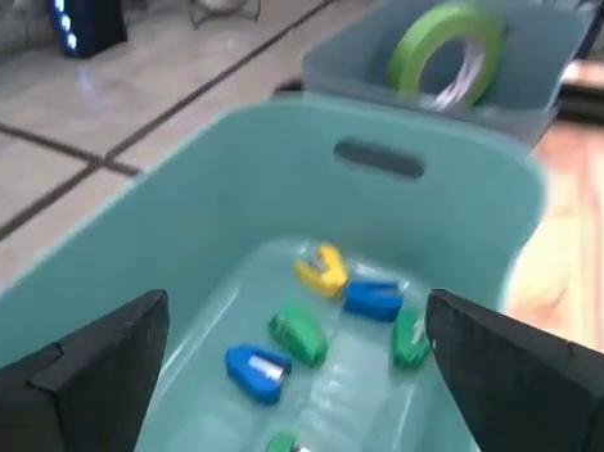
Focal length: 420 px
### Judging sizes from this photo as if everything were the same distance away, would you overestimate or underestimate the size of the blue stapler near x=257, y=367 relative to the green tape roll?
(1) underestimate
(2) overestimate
2

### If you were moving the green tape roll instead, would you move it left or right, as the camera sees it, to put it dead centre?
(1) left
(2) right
1

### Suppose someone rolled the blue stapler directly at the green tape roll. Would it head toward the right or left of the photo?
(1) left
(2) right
2

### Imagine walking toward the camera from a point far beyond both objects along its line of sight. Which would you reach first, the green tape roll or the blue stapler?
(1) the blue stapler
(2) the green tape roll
2

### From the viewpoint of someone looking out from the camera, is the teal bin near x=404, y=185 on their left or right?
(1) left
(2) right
2

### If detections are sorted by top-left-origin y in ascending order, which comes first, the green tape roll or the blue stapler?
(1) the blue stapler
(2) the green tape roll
2

